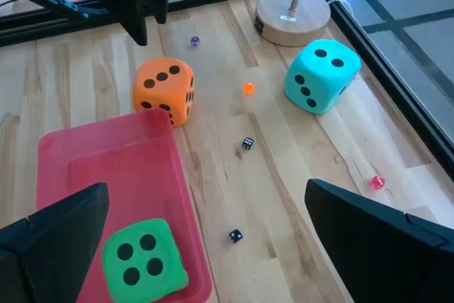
Question: If this photo were mirrored horizontally, which would appear on the left, the soft orange cube die @ (164, 87) or the teal die @ (326, 64)?
Answer: the teal die

Question: Someone meant to say 'the right one' of the teal die @ (326, 64) and the green die @ (145, 273), as the camera sees them, but said 'the left one' by mistake. Which did they intend, the teal die @ (326, 64) or the green die @ (145, 273)?
Answer: the teal die

